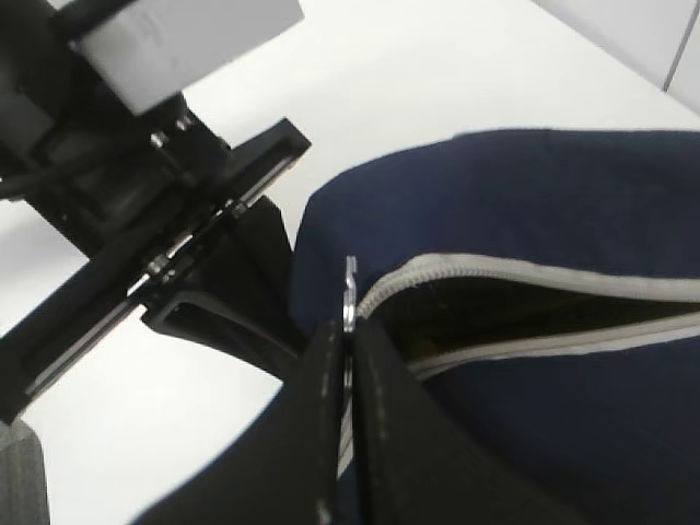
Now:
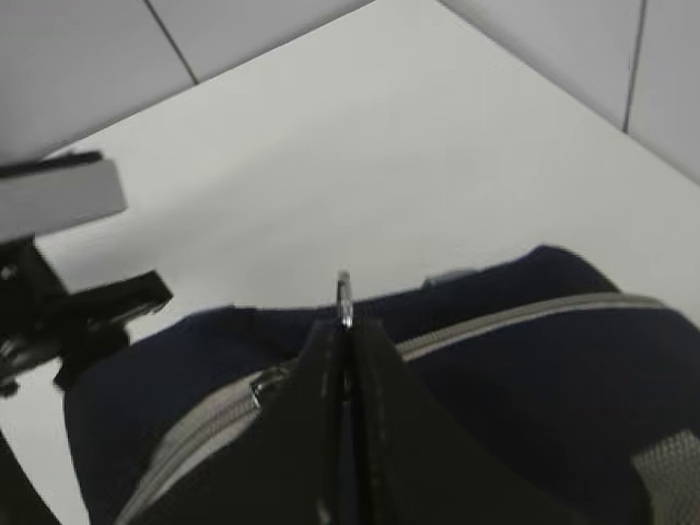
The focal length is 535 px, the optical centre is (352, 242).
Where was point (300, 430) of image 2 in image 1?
on the gripper
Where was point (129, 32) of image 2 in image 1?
out of view
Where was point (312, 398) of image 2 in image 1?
on the gripper
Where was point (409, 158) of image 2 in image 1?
[451, 120]
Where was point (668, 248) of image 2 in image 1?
out of view
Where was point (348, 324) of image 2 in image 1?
on the gripper
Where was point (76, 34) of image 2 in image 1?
out of view
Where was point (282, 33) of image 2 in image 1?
out of view
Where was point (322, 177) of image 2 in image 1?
[360, 135]
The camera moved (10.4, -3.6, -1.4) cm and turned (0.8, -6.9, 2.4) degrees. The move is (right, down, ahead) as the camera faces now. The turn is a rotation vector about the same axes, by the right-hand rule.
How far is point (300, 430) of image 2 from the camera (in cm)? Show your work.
In image 1: it moves with the camera, so can't triangulate
Depth by eye ≈ 7.6 cm
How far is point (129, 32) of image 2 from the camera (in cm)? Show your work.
In image 1: out of view, so can't triangulate
Depth by eye ≈ 67.1 cm
